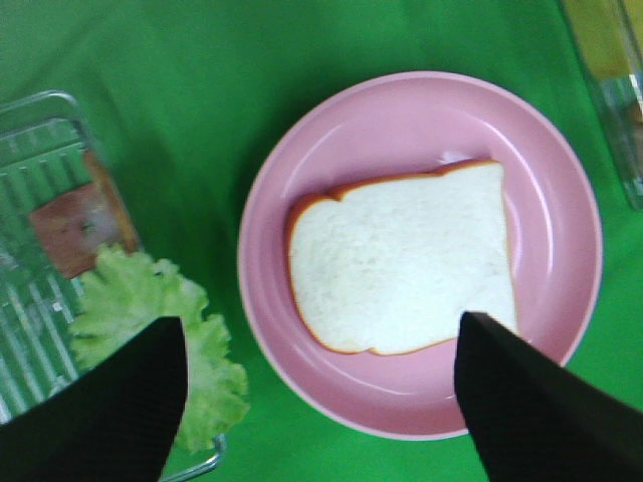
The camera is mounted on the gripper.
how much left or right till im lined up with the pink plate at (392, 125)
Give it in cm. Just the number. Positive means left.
-4.5

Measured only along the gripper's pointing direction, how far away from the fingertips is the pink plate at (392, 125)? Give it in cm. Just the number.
18.4

